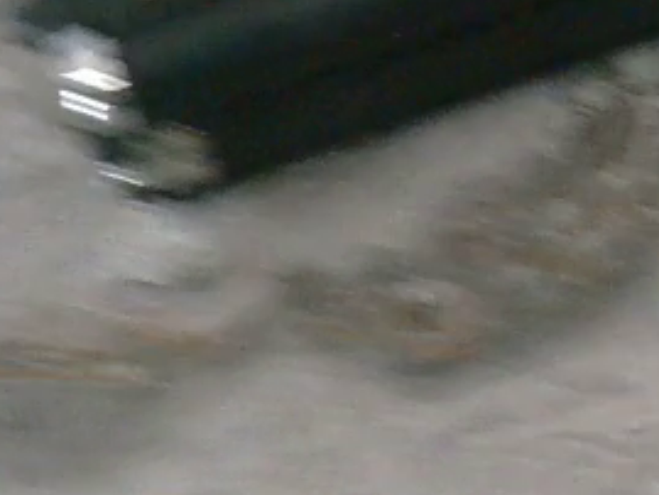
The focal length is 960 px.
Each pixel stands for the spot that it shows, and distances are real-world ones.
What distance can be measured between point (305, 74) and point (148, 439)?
93 millimetres

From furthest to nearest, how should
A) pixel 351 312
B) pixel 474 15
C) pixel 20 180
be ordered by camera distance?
pixel 20 180, pixel 351 312, pixel 474 15

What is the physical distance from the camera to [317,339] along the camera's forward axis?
23.5 cm

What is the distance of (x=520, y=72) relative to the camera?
23.9cm

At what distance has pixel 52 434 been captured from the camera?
9.19 inches

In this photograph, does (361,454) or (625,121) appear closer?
(361,454)

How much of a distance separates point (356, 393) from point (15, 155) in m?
0.117

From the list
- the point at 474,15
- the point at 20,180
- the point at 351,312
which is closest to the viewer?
the point at 474,15

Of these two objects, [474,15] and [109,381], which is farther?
[109,381]

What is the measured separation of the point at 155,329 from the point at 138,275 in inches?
0.62

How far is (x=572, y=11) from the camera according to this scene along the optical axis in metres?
0.223

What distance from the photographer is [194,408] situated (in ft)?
0.761

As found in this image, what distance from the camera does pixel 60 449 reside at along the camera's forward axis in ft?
0.760

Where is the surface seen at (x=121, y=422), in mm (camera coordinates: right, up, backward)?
(-49, -42, -233)

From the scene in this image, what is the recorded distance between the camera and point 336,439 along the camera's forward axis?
0.737 ft

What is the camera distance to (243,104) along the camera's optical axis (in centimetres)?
21.3

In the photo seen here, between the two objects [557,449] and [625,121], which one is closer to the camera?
[557,449]

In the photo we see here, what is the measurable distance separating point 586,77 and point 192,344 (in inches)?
4.96

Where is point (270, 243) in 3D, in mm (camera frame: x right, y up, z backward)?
(-15, 1, -247)

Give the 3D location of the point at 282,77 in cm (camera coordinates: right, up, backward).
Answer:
(-1.0, 3.7, -21.0)

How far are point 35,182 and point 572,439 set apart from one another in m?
0.155

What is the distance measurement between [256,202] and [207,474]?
0.230ft

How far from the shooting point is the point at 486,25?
21.8 centimetres
